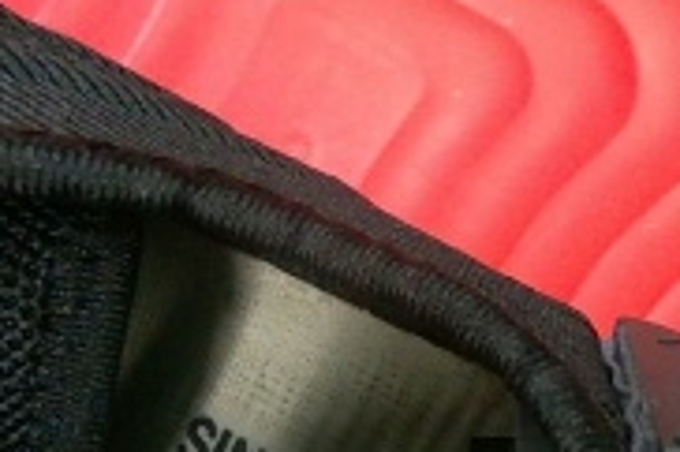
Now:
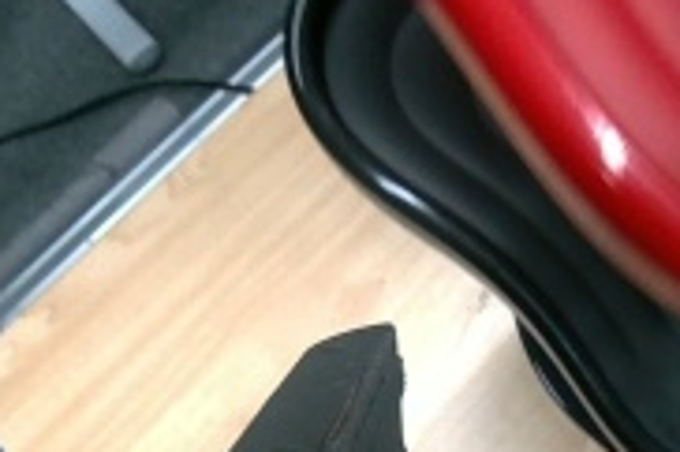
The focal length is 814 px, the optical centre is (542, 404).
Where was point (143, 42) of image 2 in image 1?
hidden
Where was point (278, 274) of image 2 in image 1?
out of view
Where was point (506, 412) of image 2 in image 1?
out of view
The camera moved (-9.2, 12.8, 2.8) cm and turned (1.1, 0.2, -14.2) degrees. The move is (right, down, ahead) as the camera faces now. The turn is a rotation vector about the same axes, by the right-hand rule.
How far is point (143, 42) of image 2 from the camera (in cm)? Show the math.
Match in image 1: hidden, so can't triangulate
Depth by eye ≈ 141.9 cm
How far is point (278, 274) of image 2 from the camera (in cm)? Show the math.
Match in image 1: out of view, so can't triangulate
Depth by eye ≈ 53.8 cm
